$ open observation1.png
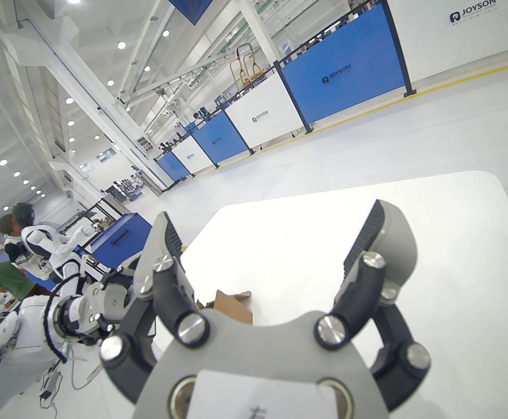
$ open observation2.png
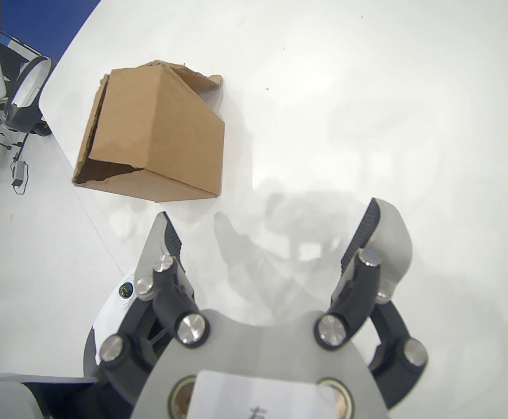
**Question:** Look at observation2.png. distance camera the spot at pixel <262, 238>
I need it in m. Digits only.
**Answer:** 0.16

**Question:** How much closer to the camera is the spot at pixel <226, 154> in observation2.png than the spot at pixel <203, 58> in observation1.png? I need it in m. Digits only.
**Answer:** 4.86

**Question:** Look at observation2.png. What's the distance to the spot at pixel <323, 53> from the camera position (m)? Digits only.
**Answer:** 0.18

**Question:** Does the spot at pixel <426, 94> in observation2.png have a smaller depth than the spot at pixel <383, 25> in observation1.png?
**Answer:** yes

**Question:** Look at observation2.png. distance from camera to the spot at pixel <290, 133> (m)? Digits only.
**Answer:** 0.17

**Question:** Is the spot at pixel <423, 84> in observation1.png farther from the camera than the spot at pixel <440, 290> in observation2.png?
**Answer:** yes

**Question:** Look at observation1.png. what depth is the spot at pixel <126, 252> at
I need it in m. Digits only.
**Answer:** 1.40

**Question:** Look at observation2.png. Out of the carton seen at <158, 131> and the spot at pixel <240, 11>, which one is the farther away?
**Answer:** spot at pixel <240, 11>

